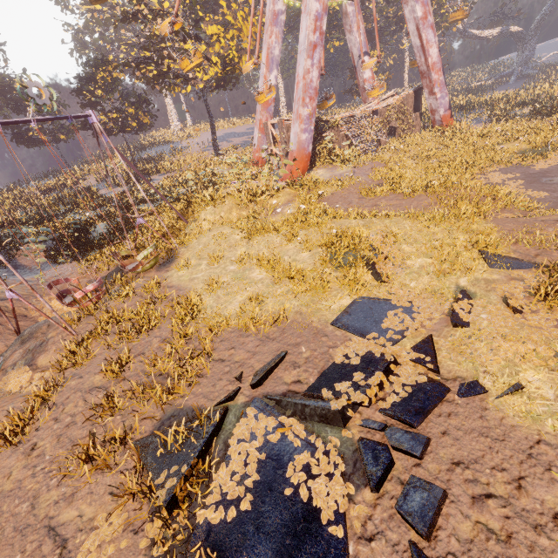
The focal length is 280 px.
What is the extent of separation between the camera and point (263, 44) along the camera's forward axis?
77.0ft

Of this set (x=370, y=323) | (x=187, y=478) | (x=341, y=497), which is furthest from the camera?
(x=370, y=323)

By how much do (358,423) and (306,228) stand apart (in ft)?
26.5

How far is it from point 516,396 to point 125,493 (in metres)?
6.49

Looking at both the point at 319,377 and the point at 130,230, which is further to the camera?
the point at 130,230

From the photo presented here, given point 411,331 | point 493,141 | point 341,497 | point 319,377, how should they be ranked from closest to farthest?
point 341,497
point 319,377
point 411,331
point 493,141

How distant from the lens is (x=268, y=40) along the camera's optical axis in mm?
22797

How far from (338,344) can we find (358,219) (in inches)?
250

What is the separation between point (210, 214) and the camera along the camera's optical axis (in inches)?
639

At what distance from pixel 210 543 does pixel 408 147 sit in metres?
25.3

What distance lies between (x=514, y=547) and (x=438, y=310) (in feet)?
14.0

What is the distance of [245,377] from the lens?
616cm

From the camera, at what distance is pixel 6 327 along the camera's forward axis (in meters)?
11.1

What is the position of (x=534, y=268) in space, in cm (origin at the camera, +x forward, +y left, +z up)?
(705, -644, 28)

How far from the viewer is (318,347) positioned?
21.3ft

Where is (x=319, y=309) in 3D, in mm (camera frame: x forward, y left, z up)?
(7672, -1115, -851)

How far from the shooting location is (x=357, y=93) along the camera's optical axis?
43.7 metres

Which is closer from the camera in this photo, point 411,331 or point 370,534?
point 370,534

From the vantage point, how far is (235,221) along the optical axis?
15.2 meters

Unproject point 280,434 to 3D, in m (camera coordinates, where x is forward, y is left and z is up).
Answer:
(4.65, -0.02, -2.59)

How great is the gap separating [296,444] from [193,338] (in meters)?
4.24

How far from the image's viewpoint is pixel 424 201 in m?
12.2

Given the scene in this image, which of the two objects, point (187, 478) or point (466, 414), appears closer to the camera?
point (187, 478)
